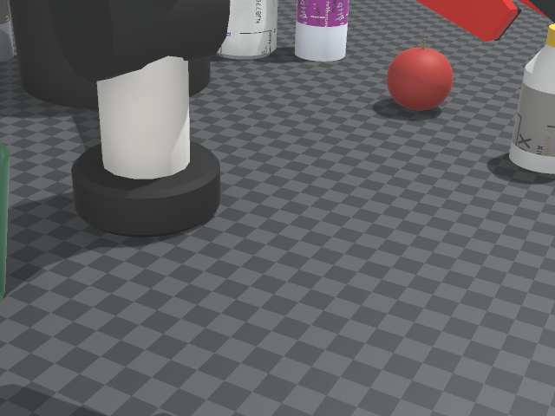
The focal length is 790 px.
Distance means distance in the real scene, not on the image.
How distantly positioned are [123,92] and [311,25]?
43.1cm

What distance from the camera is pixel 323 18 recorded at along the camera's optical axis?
88.5 cm

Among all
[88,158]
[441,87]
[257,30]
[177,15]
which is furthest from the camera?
[257,30]

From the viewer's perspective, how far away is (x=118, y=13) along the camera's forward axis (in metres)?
0.457

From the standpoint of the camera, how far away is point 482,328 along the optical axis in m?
0.451

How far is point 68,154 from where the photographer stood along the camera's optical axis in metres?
0.649

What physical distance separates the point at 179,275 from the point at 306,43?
0.482 m

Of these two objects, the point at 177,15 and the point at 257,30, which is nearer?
the point at 177,15

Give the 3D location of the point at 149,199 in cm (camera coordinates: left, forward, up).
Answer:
(8.3, 51.5, 0.5)

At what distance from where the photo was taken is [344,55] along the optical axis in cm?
92.6

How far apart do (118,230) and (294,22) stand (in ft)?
2.003

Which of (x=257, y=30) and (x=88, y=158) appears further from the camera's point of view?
(x=257, y=30)

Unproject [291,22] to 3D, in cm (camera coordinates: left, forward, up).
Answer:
(-1.9, 106.1, 24.9)

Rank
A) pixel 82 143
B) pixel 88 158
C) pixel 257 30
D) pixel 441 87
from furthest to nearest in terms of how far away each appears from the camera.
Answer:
pixel 257 30, pixel 441 87, pixel 82 143, pixel 88 158

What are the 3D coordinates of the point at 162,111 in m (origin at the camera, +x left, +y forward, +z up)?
(0.075, 0.514, 0.063)

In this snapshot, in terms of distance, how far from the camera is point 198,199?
534mm

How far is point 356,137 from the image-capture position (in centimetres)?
70.4

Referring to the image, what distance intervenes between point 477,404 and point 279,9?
835 mm

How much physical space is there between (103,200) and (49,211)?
63 millimetres

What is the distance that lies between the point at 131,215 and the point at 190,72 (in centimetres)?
28.8

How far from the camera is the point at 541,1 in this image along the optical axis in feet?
1.065

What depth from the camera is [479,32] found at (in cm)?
27.7

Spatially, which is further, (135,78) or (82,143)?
(82,143)
